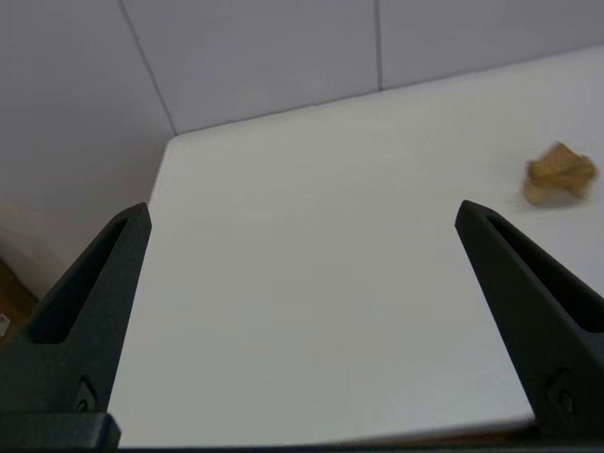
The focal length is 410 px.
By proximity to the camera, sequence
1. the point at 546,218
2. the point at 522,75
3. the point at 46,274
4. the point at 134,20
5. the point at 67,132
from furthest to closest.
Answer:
the point at 46,274, the point at 67,132, the point at 522,75, the point at 134,20, the point at 546,218

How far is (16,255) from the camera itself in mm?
1059

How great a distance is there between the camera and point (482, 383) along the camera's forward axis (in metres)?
0.35

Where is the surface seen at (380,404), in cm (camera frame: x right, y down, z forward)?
(6.7, 15.5, 35.3)

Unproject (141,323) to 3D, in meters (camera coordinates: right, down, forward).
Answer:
(-0.186, 0.112, 0.460)

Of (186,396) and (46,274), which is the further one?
(46,274)

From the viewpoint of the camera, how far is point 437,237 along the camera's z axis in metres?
0.48

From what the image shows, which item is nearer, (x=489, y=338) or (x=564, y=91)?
(x=489, y=338)

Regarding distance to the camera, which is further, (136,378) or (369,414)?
(136,378)

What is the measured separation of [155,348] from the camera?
43.1cm

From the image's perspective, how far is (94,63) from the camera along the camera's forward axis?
0.69 meters

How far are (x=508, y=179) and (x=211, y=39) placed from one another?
1.690ft

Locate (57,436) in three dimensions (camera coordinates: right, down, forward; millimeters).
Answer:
(-35, 30, 55)

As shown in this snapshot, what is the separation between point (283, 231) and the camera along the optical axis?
1.754ft

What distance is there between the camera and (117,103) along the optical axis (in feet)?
2.44

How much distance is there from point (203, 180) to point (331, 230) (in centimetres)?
25.5

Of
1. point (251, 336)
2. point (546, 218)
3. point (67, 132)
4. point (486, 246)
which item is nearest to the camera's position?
point (486, 246)

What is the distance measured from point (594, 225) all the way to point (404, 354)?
0.873 ft

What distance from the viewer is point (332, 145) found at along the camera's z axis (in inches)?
26.27

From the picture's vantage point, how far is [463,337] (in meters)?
0.39

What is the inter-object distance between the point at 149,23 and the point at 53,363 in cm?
72.3

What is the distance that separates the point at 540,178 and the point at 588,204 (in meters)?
0.07

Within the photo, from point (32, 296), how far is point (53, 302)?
4.426ft
